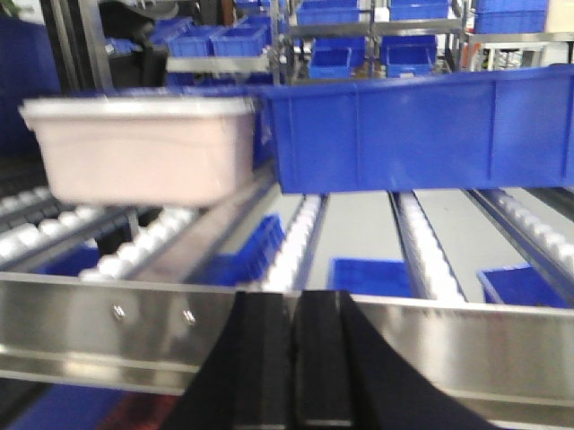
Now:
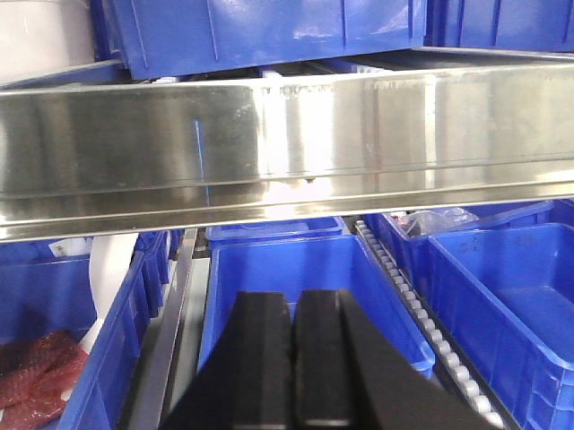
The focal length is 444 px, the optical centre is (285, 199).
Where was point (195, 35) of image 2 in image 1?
[343, 162]
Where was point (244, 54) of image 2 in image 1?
[385, 179]
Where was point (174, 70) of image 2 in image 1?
[319, 189]
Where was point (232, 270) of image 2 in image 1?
hidden
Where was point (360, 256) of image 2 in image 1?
hidden
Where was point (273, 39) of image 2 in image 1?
[416, 169]
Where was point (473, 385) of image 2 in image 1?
out of view
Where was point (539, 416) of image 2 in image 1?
out of view
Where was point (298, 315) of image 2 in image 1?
on the gripper
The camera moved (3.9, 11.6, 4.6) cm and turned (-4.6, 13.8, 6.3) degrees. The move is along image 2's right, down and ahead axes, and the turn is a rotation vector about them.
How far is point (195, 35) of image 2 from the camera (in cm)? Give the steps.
In image 1: (343, 162)
Lens distortion: small
Corrected for the turn = (343, 162) rotated by (4.6, -13.8, -6.3) degrees = (229, 125)
Parallax in y = 125 - 35 = 90 px
Pixels from centre = 125 - 199 = -74 px
Depth = (focal length × move down - pixels from centre × move ahead) / parallax = (444 × 11.6 - (-74) × 4.6) / 90 = (5150.4 - (-340.4)) / 90 = 5490.8 / 90 = 61.0 cm
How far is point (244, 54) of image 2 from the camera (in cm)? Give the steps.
In image 1: (385, 179)
Lens distortion: small
Corrected for the turn = (385, 179) rotated by (4.6, -13.8, -6.3) degrees = (272, 139)
Parallax in y = 139 - 54 = 85 px
Pixels from centre = 139 - 199 = -60 px
Depth = (focal length × move down - pixels from centre × move ahead) / parallax = (444 × 11.6 - (-60) × 4.6) / 85 = (5150.4 - (-276)) / 85 = 5426.4 / 85 = 63.8 cm
